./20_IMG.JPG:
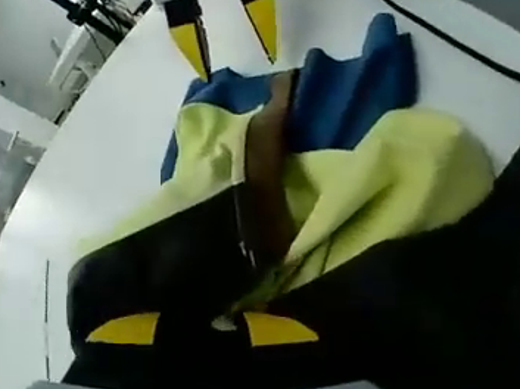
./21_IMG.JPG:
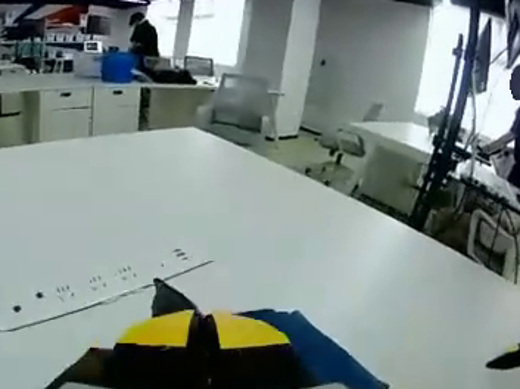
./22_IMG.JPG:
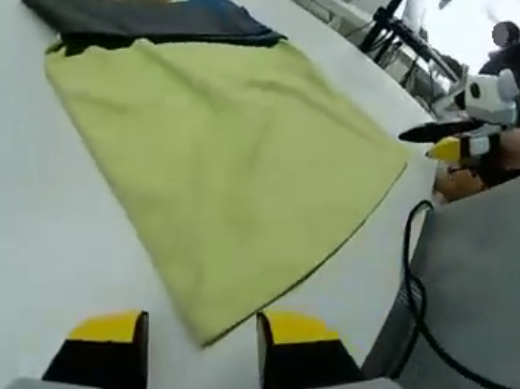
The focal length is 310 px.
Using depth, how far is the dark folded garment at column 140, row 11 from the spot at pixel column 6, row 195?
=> Roughly 27.1 centimeters in a straight line.
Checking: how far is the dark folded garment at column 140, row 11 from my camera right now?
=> Its depth is about 28.7 centimeters.
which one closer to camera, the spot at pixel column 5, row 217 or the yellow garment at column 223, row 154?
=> The nearer one is the spot at pixel column 5, row 217.
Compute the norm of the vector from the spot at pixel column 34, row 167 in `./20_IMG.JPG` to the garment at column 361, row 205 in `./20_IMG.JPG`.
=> roughly 282.6 centimeters
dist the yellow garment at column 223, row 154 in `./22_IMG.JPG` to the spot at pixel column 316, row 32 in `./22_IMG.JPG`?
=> My estimate is 56.2 centimeters.
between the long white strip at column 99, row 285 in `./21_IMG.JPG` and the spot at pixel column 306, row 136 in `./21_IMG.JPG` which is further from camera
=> The spot at pixel column 306, row 136 in `./21_IMG.JPG`, it's more distant.
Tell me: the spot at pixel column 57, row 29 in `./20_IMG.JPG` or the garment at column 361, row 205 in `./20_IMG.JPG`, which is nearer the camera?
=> It's the garment at column 361, row 205 in `./20_IMG.JPG`.
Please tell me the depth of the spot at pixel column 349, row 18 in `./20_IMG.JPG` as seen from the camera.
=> 20.5 centimeters or so.
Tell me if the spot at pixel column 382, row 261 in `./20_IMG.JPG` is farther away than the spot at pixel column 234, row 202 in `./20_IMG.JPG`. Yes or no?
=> no
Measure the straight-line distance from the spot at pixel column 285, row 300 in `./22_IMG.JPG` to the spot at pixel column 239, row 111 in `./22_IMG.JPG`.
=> I get 15.4 centimeters.
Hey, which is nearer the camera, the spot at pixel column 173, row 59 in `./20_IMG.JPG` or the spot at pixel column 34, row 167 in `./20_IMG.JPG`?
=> Looks like the spot at pixel column 173, row 59 in `./20_IMG.JPG`.
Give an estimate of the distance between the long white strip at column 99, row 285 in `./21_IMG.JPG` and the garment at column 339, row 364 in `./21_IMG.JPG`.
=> I get 28.4 centimeters.
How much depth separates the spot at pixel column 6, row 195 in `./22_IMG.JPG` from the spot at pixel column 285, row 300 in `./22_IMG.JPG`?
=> 5.0 centimeters, approximately.
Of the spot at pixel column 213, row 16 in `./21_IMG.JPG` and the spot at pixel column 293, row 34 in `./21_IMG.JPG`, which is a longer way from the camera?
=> The spot at pixel column 213, row 16 in `./21_IMG.JPG` is further.
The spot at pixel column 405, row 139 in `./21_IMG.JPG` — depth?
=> Its depth is about 210.2 centimeters.
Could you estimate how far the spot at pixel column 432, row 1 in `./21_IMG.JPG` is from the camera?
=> Around 348.5 centimeters.
